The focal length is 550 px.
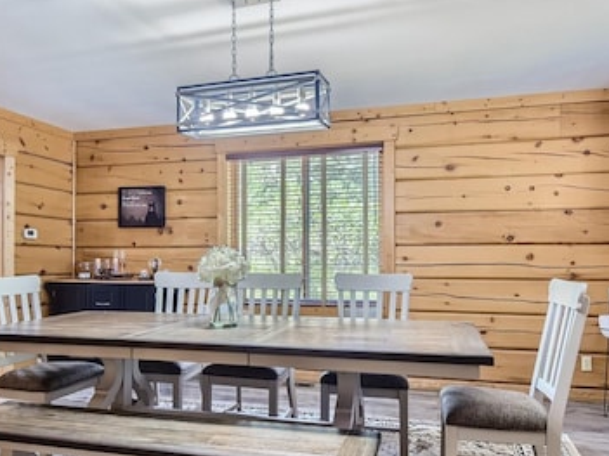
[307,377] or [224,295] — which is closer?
[224,295]

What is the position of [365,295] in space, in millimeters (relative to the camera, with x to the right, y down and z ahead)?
(362, 409, 3280)

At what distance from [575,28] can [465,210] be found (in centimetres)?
169

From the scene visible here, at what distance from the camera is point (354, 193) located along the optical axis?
480 cm

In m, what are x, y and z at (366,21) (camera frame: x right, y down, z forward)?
(0.34, -1.12, 3.02)

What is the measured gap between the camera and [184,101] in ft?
8.75

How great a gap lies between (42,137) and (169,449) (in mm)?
4190

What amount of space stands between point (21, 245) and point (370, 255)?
3.12m

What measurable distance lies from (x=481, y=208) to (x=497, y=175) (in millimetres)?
289

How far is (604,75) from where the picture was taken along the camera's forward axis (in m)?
3.99

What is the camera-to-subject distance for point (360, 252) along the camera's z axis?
4.76 m

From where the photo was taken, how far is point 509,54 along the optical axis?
3561mm

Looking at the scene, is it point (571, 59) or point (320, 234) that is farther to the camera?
point (320, 234)

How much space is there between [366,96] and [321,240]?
1.28 meters

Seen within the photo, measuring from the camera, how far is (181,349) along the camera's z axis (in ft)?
7.27

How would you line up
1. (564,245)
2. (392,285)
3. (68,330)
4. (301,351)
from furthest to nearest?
(564,245)
(392,285)
(68,330)
(301,351)

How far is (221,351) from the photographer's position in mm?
2169

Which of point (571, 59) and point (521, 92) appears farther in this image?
point (521, 92)

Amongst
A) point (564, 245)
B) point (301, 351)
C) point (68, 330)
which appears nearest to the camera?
point (301, 351)

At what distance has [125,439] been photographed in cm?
192

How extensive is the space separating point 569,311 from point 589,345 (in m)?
2.39

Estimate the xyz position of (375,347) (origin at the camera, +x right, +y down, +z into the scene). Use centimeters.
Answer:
(27, 46, 210)

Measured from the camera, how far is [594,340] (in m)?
4.24
